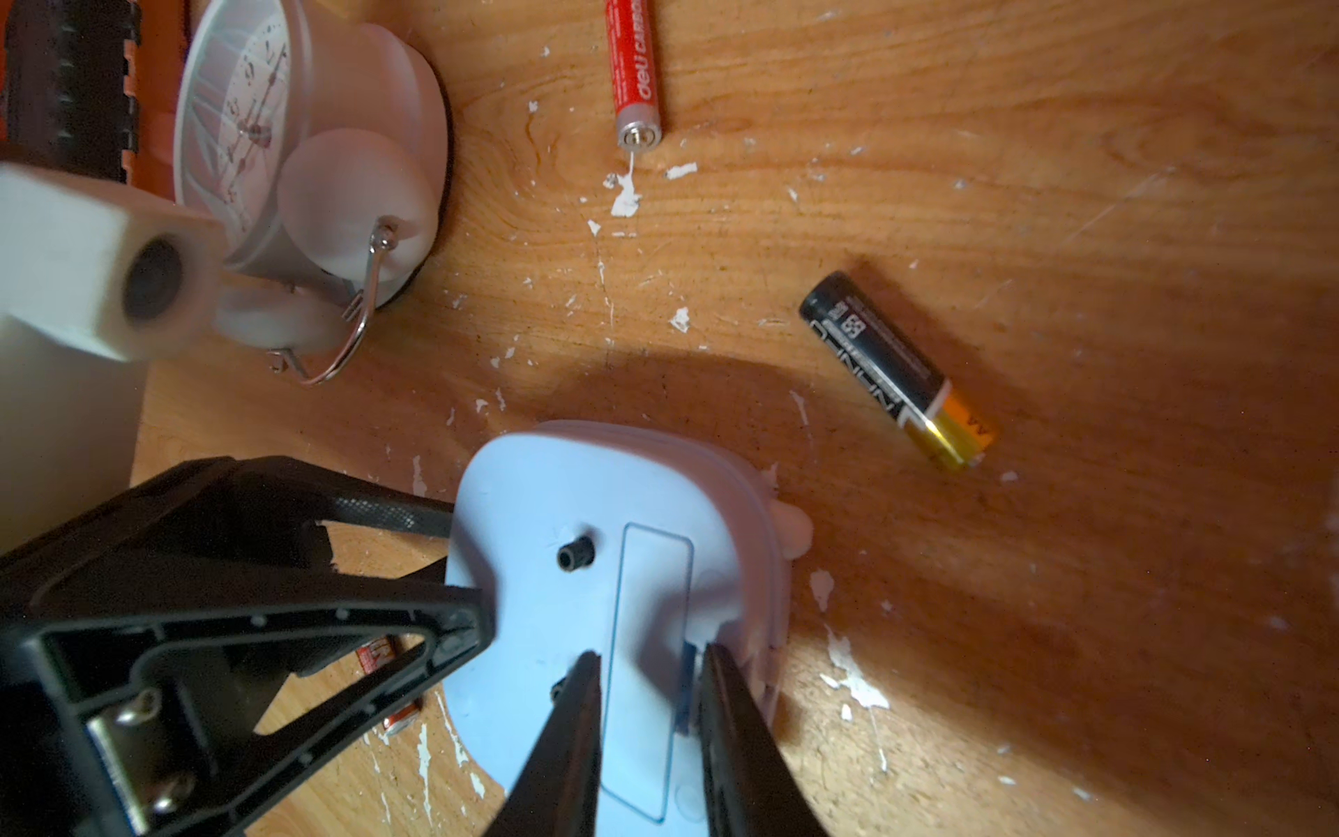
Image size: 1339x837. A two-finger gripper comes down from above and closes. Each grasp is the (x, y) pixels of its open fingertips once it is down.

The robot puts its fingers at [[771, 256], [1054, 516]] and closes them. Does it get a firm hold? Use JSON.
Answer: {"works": true}

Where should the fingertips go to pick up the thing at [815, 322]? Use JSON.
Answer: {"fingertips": [[831, 423], [959, 312]]}

